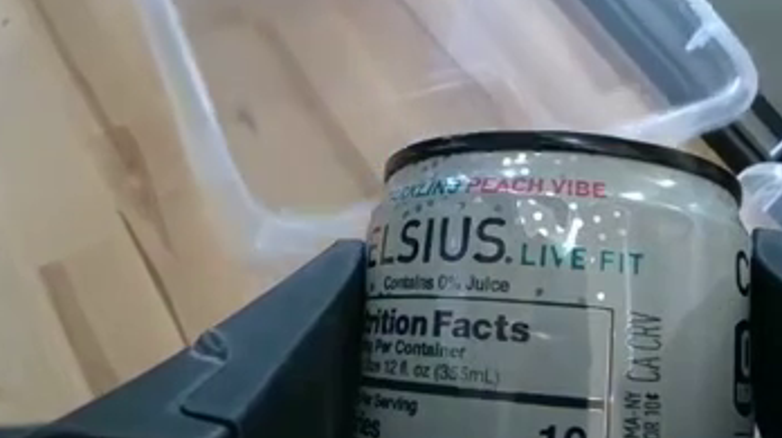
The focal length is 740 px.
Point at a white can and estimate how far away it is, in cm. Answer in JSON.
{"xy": [553, 436], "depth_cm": 7.9}
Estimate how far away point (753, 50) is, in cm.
200.3
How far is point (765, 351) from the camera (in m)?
0.09
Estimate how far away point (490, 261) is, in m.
0.08
